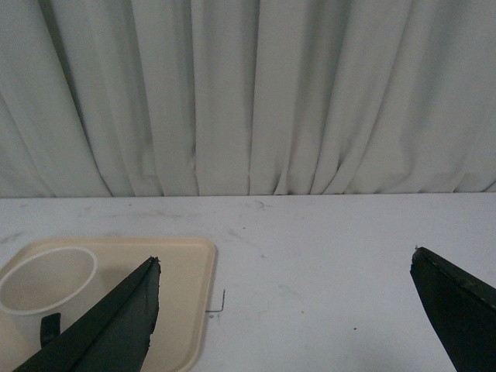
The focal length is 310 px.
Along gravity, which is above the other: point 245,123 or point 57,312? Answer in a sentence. Of point 245,123 and point 57,312, point 245,123 is higher.
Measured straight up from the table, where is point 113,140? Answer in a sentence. Relative to the table, the height of point 113,140 is 13.3 centimetres.
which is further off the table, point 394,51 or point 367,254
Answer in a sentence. The one that's higher is point 394,51.
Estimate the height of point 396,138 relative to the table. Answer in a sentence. Measured up from the table, point 396,138 is at 13.3 centimetres.
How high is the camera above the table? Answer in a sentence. The lens's height over the table is 33.2 centimetres.
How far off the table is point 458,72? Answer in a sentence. Relative to the table, the height of point 458,72 is 24.6 centimetres.
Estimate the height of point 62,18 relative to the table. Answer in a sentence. Measured up from the table, point 62,18 is at 32.4 centimetres.
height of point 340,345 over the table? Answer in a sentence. Measured up from the table, point 340,345 is at 0.0 centimetres.
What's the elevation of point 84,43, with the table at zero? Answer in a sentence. Point 84,43 is 29.2 centimetres above the table.
